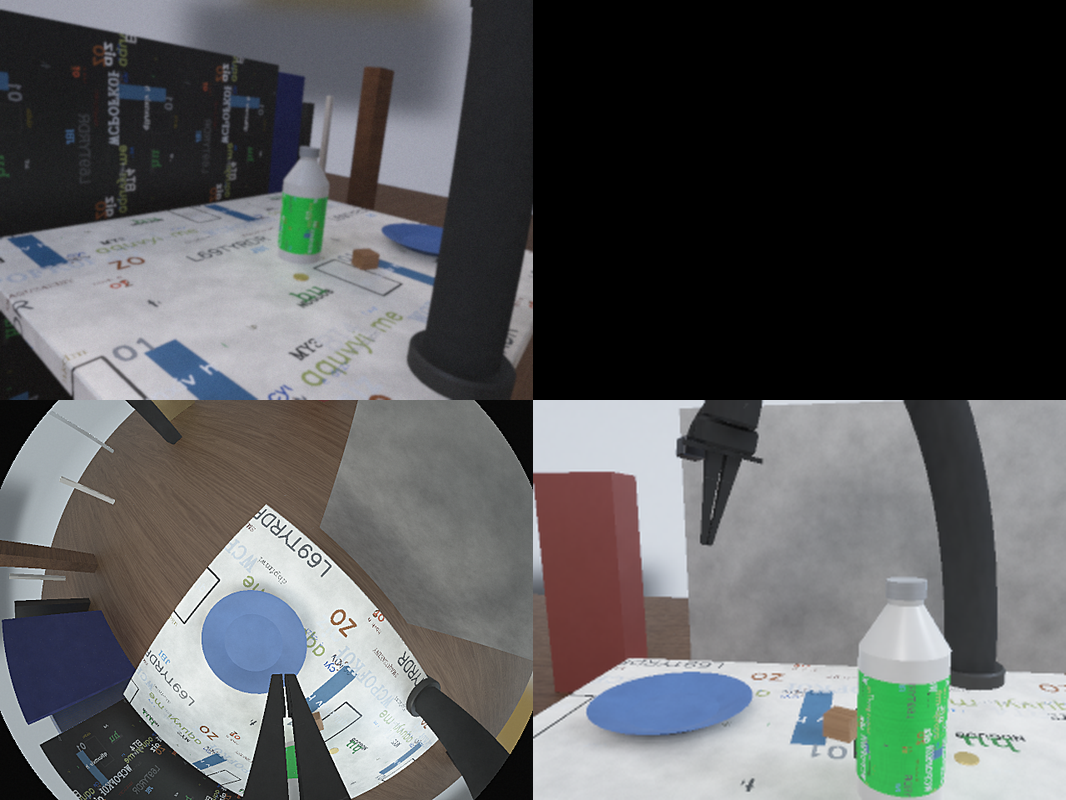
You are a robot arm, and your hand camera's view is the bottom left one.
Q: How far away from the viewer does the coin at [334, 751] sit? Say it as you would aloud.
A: twenty-eight centimetres
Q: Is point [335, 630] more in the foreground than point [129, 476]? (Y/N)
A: Y
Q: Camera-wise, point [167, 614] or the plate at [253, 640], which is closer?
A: the plate at [253, 640]
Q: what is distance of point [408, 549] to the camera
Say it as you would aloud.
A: forty-four centimetres
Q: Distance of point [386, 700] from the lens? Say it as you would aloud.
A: twenty-six centimetres
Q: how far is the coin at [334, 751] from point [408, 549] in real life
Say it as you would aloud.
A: sixty centimetres
